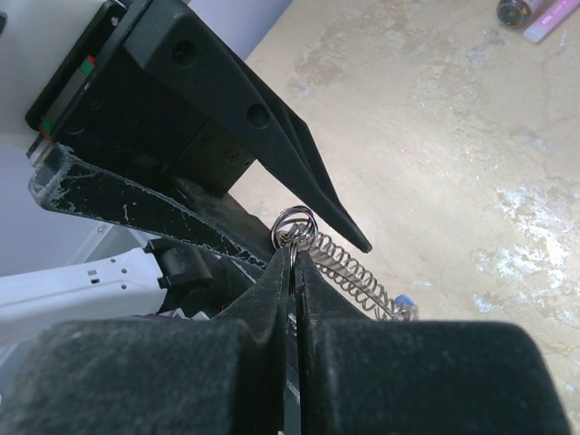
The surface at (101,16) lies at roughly 10.9 centimeters from the camera.
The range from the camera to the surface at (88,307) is 33.9 centimeters.
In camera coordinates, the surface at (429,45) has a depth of 53.0 centimeters.
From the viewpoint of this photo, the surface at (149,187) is 13.4 centimeters away.
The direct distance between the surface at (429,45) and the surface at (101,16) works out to 53.4 centimeters.
